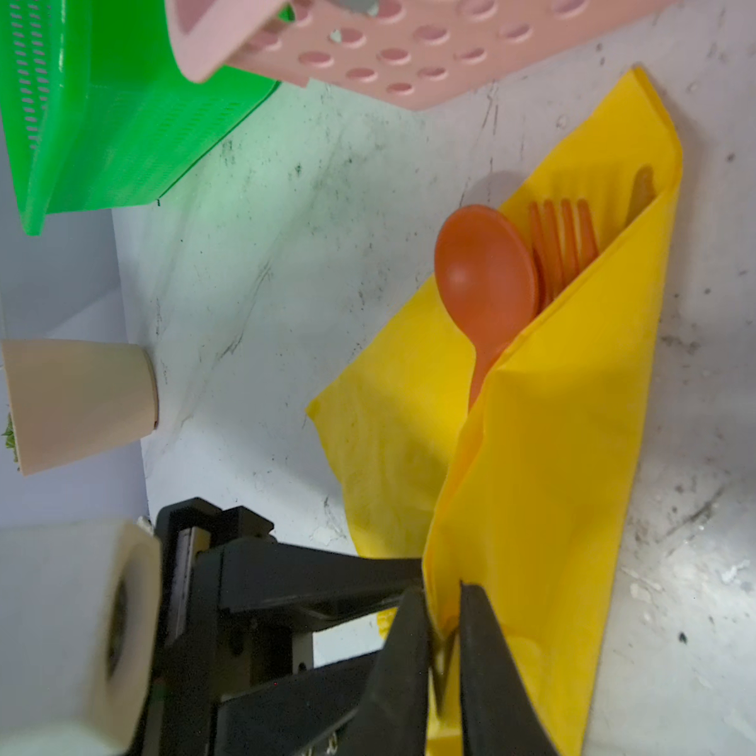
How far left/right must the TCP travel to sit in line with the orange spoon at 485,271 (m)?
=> Should be 0.016 m to the right.
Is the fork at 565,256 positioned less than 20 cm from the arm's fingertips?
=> yes
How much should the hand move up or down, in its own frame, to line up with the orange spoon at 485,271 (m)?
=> It's 0.053 m up.
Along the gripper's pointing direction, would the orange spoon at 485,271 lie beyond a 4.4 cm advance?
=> yes
